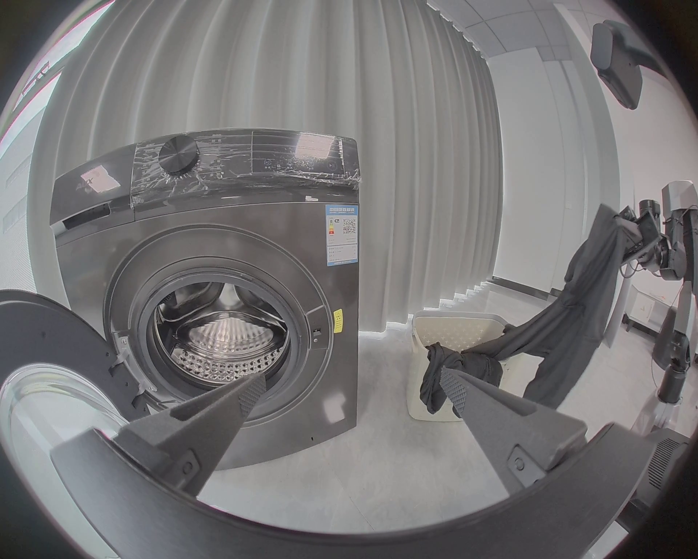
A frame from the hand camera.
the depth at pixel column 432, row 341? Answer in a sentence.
The z-distance from the camera to pixel column 432, row 341 is 28.3 in.
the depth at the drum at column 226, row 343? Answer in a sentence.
The z-distance from the camera to the drum at column 226, row 343 is 20.8 in.
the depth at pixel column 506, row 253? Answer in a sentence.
The z-distance from the camera to pixel column 506, row 253 is 71.2 in.
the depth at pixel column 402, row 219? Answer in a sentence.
The z-distance from the camera to pixel column 402, row 219 is 39.5 in.
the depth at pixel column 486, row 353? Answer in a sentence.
The z-distance from the camera to pixel column 486, row 353 is 18.1 in.
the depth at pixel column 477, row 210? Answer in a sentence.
The z-distance from the camera to pixel column 477, row 210 is 54.4 in.
